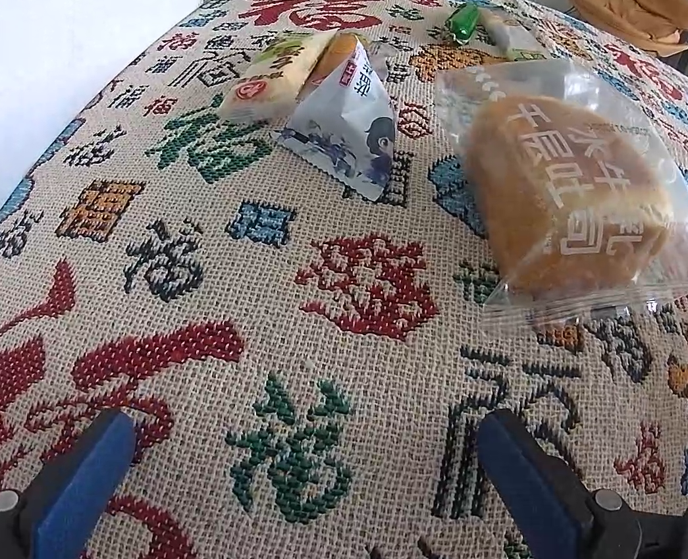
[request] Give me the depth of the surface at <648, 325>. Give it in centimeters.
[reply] 13.4 cm
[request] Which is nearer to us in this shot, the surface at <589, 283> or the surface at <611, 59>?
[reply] The surface at <589, 283>
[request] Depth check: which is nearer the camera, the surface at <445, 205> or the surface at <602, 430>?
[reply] The surface at <602, 430>
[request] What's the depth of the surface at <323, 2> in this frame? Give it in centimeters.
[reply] 30.3 cm
